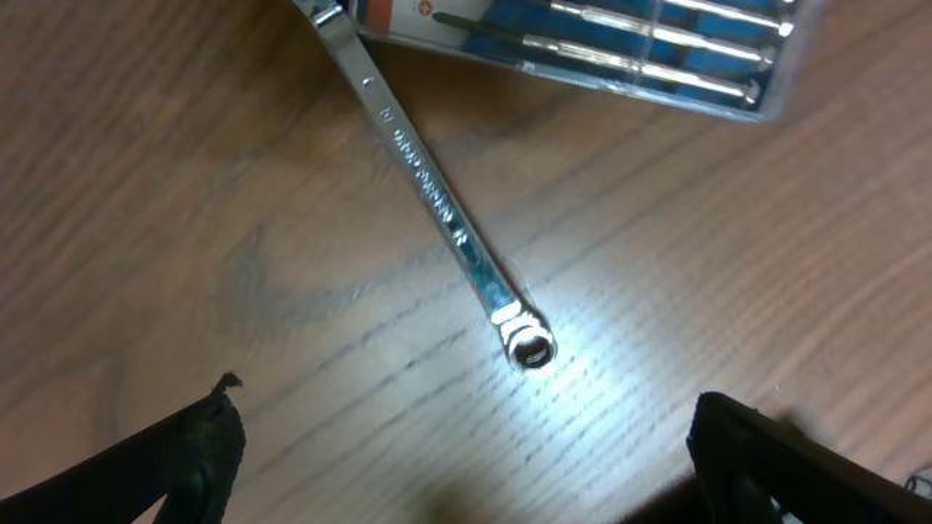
<question>I'm aiming for the chrome wrench near (522,328): left or right from here?</question>
<answer>right</answer>
